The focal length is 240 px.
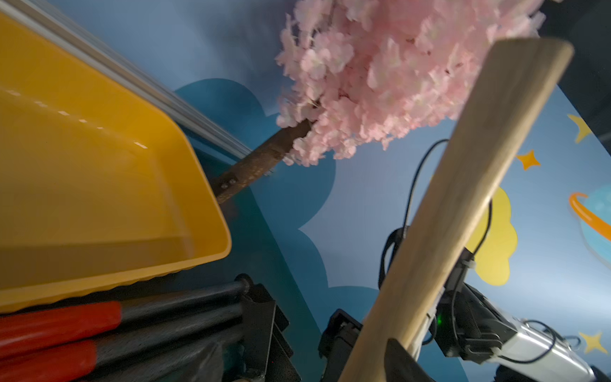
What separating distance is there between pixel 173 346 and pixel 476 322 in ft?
1.087

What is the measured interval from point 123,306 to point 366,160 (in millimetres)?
697

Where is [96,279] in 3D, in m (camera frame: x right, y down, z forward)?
(-0.154, 0.061, 0.168)

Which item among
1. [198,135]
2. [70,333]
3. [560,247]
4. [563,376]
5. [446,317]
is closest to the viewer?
[70,333]

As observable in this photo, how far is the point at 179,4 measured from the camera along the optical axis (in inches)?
13.41

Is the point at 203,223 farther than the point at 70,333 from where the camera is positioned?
Yes

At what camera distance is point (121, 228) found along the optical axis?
280 mm

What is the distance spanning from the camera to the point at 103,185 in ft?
0.953

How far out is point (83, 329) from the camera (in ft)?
0.590

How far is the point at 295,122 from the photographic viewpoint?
1.480 ft

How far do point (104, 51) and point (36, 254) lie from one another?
0.229m

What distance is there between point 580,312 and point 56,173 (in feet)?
3.548

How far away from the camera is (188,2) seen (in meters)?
0.346

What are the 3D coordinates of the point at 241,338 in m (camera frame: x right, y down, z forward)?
(-0.095, 0.205, 0.335)

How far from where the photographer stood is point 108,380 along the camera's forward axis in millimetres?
177

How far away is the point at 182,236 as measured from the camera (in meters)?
0.355

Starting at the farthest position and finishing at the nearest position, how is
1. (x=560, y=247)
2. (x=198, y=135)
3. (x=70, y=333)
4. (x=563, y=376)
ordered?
(x=560, y=247)
(x=198, y=135)
(x=563, y=376)
(x=70, y=333)

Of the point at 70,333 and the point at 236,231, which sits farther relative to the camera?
the point at 236,231

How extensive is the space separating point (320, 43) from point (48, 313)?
1.249ft

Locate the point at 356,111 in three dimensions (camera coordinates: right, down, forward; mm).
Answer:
(85, -121, 406)

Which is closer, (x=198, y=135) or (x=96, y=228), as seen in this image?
(x=96, y=228)

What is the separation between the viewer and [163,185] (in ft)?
1.227

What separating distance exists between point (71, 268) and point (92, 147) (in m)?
0.158
